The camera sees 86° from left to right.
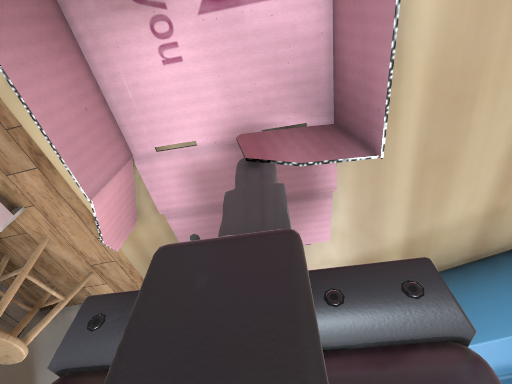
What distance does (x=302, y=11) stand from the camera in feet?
0.477

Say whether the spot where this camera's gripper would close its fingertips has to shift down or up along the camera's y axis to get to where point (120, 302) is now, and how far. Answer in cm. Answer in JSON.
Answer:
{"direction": "down", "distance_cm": 3.9}

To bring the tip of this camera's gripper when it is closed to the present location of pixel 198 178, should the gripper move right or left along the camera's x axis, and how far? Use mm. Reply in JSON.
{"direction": "left", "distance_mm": 45}

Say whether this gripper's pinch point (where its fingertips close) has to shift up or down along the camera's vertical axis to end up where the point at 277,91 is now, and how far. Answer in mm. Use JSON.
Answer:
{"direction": "up", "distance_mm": 53}

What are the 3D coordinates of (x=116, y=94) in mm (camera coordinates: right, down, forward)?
(-86, -60, 172)

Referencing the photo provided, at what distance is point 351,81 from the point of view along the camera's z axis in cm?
14.6

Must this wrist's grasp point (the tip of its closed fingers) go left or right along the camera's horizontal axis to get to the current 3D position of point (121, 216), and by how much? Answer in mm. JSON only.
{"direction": "left", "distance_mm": 100}

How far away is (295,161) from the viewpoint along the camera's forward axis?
5.40 inches

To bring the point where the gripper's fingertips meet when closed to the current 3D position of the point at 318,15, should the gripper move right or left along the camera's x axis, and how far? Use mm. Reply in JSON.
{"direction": "right", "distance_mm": 31}

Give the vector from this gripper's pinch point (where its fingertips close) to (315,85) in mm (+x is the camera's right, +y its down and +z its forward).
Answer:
(34, -56, 10)

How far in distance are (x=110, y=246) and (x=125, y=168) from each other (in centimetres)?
5.7

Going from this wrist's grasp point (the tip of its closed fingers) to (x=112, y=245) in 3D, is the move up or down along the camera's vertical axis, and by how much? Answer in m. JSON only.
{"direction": "down", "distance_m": 0.047}

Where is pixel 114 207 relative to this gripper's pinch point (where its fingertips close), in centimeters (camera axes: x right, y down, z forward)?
(-9.8, 1.9, 2.9)

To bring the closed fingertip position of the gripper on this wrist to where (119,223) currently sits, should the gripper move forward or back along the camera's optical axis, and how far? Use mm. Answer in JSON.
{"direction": "forward", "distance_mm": 44}

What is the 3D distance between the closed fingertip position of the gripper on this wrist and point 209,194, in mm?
71

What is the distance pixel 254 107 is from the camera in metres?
0.176

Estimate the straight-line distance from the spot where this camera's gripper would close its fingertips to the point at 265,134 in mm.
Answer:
28

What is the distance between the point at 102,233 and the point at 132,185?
0.141 feet

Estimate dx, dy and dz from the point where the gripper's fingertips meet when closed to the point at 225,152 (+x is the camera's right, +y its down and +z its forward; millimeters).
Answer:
(-23, -19, 37)

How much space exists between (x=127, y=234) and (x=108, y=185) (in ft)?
0.209
